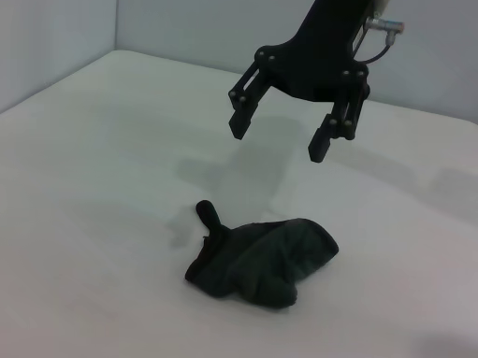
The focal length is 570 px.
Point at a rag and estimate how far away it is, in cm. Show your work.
Position in the image: (263, 260)
Edges: (202, 247), (318, 269)
Apparent span = sqrt((318 - 202)**2 + (269 - 247)**2) = 118 px
Real span ~ 10.0 cm
Depth = focal length * real span / apparent span = 570 * 10.0 / 118 = 48.3 cm
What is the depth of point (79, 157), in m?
0.64
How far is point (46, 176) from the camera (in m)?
0.59
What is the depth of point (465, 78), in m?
0.84
